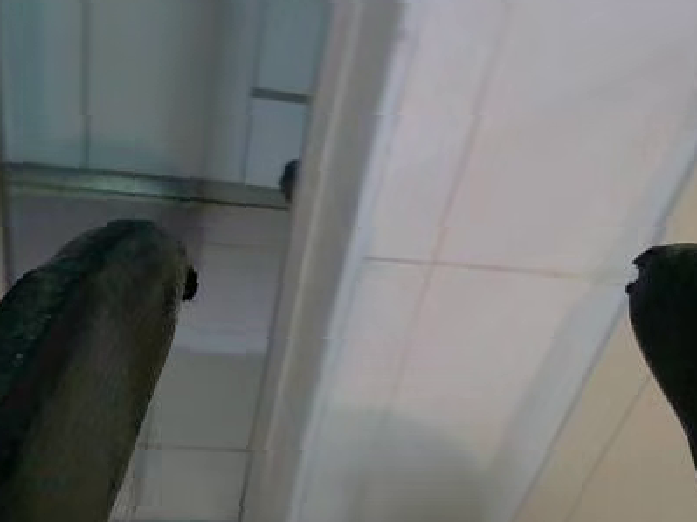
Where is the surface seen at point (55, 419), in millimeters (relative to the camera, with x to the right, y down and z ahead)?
(-26, 14, 65)

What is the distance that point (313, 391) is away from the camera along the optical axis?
24.34 inches

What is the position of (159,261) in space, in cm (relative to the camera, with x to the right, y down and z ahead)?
(-2.5, 0.0, 9.4)

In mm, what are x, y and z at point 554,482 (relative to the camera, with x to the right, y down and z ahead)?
(205, 219, 722)

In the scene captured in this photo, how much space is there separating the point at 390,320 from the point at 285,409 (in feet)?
0.695

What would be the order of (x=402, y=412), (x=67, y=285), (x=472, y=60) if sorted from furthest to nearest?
(x=402, y=412)
(x=472, y=60)
(x=67, y=285)

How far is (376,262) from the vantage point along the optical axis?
52.0 centimetres

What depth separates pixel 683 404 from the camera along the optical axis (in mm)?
91

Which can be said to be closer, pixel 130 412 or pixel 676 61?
pixel 130 412

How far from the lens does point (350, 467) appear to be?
67.7cm

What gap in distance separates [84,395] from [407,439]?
60.8 cm

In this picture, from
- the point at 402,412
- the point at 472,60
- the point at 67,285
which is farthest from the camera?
the point at 402,412

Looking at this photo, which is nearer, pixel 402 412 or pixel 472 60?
pixel 472 60

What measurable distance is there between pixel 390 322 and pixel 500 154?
163 mm

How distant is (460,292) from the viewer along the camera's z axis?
1.791ft

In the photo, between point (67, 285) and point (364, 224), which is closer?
point (67, 285)

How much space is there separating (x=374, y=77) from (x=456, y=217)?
116 mm

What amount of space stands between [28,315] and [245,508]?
35.81 inches

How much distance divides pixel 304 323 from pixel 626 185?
0.948 ft

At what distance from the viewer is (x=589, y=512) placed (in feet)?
2.180

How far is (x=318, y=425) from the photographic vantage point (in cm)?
63.8

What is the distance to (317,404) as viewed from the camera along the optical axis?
0.621m

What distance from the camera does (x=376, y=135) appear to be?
46.4cm
